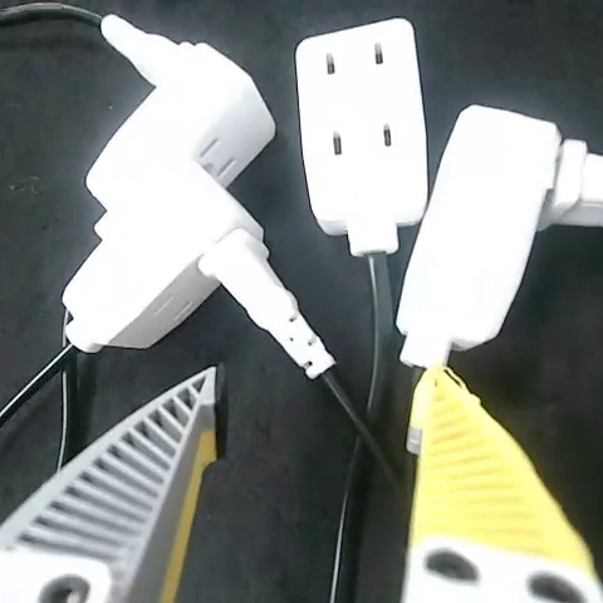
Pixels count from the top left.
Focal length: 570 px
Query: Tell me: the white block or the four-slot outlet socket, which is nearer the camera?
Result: the white block
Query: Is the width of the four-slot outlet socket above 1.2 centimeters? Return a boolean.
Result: true
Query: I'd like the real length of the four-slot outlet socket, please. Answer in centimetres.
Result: 6 centimeters
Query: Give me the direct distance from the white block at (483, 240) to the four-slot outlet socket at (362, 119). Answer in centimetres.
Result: 4 centimeters
